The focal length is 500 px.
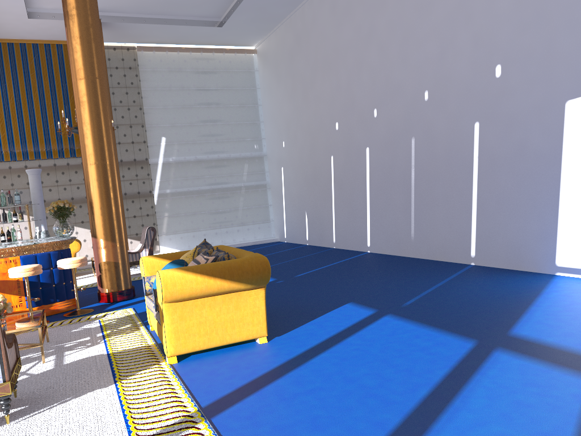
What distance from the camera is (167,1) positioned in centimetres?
1162

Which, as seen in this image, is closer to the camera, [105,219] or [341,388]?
[341,388]

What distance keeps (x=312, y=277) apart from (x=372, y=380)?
4.60 metres

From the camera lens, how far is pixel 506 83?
269 inches

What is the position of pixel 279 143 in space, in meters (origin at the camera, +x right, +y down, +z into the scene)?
(-0.62, -2.26, 14.23)

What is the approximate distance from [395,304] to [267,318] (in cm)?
148

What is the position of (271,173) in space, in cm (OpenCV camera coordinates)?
(-89, -149, 1505)

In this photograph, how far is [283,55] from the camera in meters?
13.3

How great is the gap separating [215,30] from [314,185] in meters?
4.92

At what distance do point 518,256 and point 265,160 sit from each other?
9.46m

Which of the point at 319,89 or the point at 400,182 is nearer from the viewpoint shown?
the point at 400,182

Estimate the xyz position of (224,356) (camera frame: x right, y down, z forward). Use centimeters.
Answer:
(-68, 118, 446)

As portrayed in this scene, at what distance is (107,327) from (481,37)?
6.32 m

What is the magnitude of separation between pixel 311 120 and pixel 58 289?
7146mm

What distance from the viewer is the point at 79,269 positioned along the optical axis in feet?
42.1

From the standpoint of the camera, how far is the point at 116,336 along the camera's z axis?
5.54 m

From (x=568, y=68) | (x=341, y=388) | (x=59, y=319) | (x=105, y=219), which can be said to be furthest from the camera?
(x=105, y=219)

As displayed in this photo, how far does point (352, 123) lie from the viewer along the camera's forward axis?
1056 cm

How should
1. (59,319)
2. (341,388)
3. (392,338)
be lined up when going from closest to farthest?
(341,388)
(392,338)
(59,319)

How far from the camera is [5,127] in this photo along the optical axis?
12.4m

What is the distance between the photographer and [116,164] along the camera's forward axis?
776 cm

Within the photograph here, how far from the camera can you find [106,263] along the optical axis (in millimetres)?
7592

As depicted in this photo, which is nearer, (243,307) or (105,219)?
(243,307)
